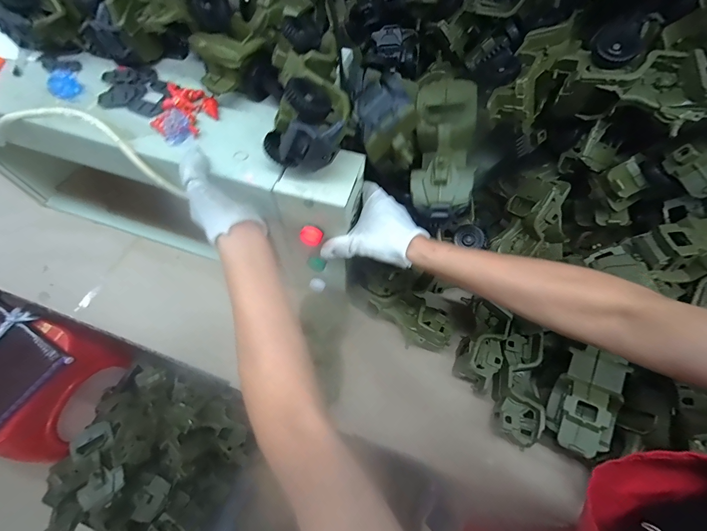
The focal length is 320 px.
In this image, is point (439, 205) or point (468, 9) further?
point (468, 9)

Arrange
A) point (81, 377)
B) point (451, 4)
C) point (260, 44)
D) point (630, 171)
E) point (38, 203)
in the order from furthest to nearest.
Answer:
1. point (81, 377)
2. point (38, 203)
3. point (451, 4)
4. point (630, 171)
5. point (260, 44)

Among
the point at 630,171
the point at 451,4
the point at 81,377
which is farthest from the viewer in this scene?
the point at 81,377

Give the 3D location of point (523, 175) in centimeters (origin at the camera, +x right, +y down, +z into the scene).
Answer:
(28.7, -15.3, 53.7)

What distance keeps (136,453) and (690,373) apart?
3.000ft

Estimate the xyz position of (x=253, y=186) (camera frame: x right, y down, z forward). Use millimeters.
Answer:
(-114, -90, 360)

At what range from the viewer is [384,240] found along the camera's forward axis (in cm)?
38.3

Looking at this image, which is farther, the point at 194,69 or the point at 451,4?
the point at 451,4

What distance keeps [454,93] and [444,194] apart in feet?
0.432

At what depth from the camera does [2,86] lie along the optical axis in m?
0.418

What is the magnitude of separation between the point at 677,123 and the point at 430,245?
309 mm

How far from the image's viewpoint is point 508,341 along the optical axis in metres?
0.501

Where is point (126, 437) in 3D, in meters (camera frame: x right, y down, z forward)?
(-0.502, 0.380, 0.703)

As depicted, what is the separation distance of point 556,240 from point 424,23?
42.5cm

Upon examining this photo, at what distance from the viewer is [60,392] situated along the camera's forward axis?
2.528 ft

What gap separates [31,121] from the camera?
39.6cm

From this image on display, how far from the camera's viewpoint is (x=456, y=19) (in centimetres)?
49.7

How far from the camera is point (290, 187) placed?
35.8 centimetres

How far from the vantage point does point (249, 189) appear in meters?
0.366

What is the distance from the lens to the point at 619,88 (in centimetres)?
35.6

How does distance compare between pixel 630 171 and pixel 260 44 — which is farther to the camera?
pixel 630 171

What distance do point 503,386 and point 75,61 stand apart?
79.0cm

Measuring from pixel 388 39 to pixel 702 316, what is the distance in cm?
52.9
